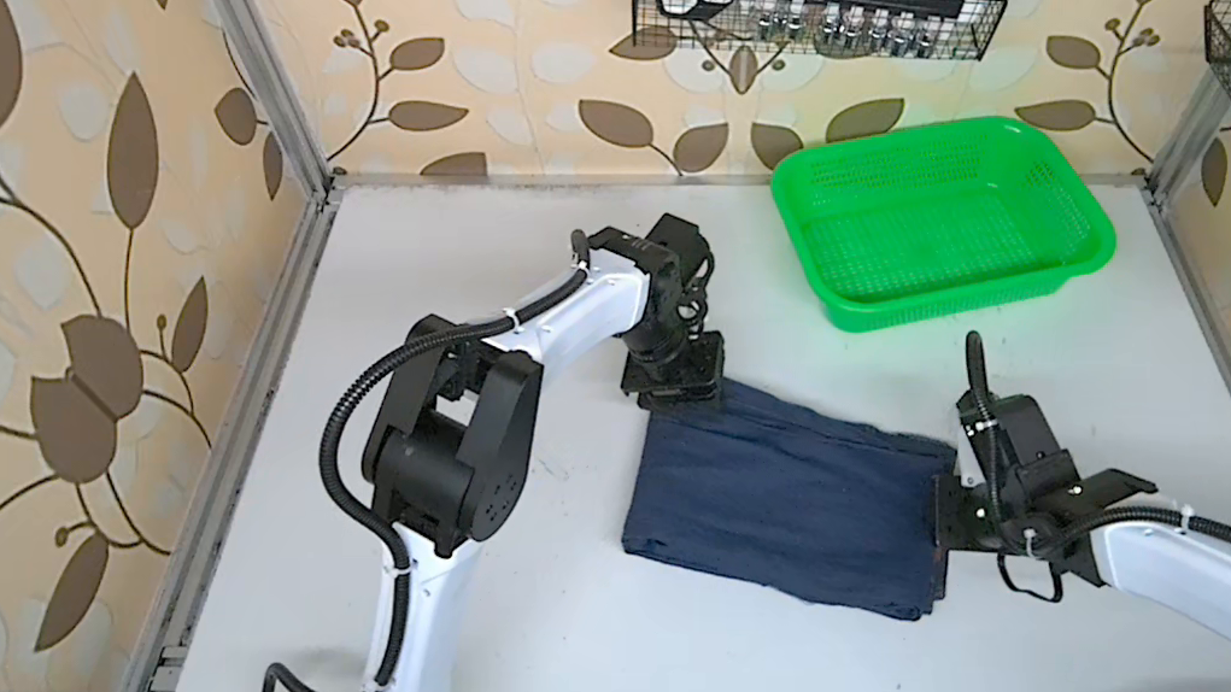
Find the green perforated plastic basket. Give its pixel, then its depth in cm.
(896, 226), 117.4 cm
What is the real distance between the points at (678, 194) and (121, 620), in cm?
78.6
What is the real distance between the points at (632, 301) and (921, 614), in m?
0.409
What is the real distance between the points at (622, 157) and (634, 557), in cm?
56.1
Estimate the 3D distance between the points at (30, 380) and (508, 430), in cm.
47.5
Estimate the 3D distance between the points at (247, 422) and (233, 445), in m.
0.030
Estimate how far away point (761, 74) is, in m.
1.134
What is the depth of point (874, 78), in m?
1.145
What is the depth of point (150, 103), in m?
0.901
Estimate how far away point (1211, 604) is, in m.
0.542
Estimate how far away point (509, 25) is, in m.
1.071
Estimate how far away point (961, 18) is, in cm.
86.6
